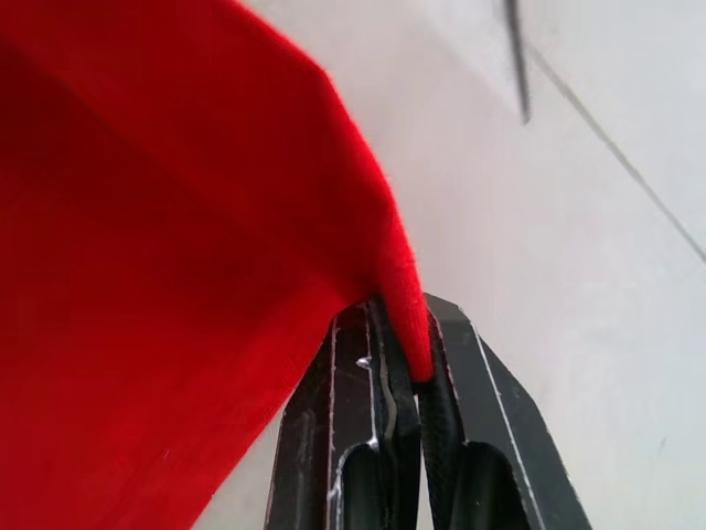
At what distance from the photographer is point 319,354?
0.221 feet

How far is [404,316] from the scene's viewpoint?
0.234 ft

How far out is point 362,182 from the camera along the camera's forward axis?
71 mm

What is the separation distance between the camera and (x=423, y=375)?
0.216 ft

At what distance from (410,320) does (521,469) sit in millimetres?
26

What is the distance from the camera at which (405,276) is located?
7.5 centimetres

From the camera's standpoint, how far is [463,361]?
2.56 inches

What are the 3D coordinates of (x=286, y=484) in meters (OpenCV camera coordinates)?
(-0.009, 0.028, 0.054)

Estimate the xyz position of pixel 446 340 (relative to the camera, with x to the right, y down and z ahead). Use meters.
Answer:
(0.015, 0.012, 0.068)

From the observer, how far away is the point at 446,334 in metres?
0.07

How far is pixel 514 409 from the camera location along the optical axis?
0.06m

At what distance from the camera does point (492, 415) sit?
0.194 feet

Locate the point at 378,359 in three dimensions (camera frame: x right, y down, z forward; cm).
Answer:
(0.4, 1.5, 6.7)
